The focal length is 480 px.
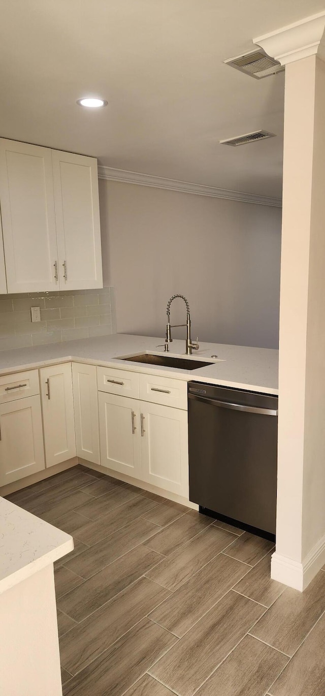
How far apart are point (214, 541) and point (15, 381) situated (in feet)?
4.96

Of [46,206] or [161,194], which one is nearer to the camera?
[46,206]

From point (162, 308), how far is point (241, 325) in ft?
4.92

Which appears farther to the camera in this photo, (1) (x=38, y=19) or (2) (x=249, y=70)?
(2) (x=249, y=70)

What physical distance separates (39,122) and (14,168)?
42cm

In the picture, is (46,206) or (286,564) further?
(46,206)

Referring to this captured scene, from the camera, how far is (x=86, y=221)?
354 centimetres

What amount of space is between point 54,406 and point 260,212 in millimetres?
3934

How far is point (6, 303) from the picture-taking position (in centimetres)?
347

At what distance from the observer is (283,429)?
7.00ft

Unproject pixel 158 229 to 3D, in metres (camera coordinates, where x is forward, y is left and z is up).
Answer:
(4.57, 0.04, 1.12)

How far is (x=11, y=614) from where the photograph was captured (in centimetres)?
97

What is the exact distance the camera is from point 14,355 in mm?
3314

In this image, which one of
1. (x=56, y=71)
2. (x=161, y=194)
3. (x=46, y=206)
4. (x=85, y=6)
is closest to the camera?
(x=85, y=6)

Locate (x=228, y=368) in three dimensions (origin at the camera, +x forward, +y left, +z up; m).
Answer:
(2.77, -0.38, -0.12)

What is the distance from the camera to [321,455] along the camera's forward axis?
2.27m

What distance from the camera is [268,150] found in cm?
358

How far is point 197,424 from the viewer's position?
266 cm

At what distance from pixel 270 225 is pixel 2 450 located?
4574 millimetres

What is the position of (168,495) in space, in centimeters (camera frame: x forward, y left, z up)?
(301, -4, -92)

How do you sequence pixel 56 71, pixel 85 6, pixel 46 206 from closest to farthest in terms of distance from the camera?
pixel 85 6 → pixel 56 71 → pixel 46 206

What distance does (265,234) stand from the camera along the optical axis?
6133 mm

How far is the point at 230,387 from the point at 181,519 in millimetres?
873
